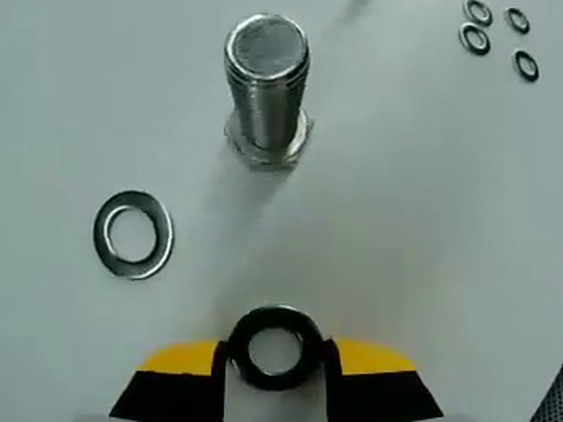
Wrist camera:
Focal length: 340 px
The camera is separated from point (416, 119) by 141 millimetres.
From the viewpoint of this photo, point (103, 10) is 140 millimetres away.
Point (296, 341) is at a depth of 133 millimetres.
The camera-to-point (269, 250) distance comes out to 137 millimetres.
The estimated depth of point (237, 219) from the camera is 137 millimetres.
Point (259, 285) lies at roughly 136 millimetres from the camera.
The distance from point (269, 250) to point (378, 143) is 65 millimetres.
